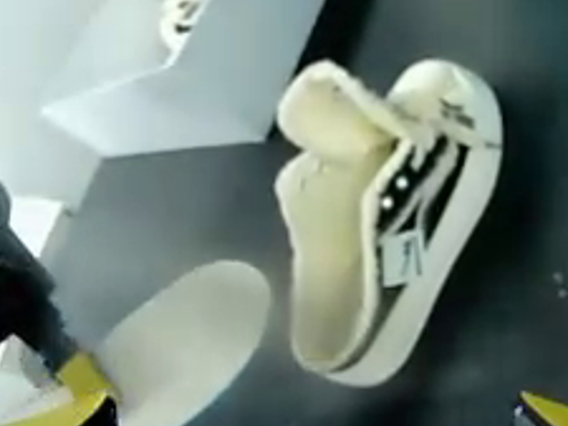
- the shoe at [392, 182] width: 13.5 centimeters
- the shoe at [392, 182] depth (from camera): 32.6 centimeters
